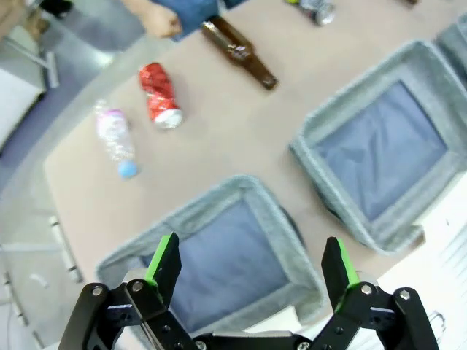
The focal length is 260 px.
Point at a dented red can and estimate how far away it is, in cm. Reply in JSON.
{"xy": [160, 95], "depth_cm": 44.2}
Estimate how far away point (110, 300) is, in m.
0.09
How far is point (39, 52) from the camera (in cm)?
187.4
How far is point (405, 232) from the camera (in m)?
0.33
